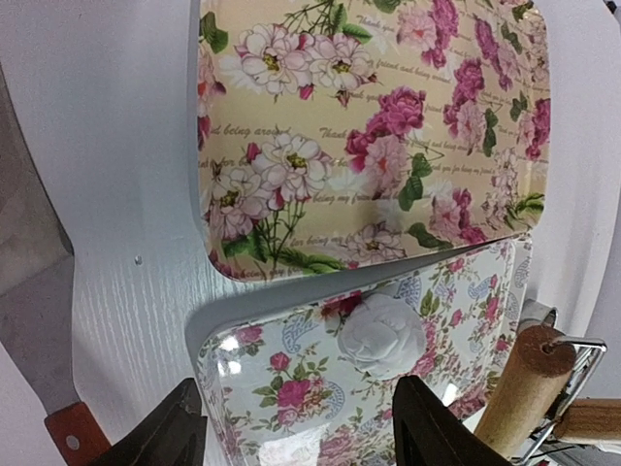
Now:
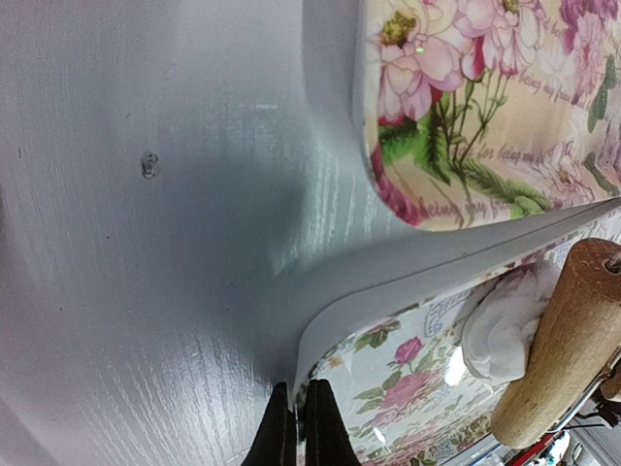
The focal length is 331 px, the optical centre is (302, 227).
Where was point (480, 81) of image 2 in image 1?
[282, 209]
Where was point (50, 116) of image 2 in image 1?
[101, 241]
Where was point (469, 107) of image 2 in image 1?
[277, 223]
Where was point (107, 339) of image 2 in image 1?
[118, 335]
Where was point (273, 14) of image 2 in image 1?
[177, 202]
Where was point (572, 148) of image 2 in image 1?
[387, 225]
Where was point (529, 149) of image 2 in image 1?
[336, 235]
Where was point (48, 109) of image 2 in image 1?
[99, 238]
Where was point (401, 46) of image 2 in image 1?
[232, 205]
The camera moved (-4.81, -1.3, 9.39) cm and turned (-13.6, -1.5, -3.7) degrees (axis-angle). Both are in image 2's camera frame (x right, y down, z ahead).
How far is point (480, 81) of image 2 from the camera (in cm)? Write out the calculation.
Match in image 1: (282, 209)
Lens distortion: too large to triangulate
Depth by eye ~ 6.9 cm
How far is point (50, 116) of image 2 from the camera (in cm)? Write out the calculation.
Match in image 1: (101, 241)
Lens distortion: too large to triangulate
Depth by eye ~ 4.4 cm
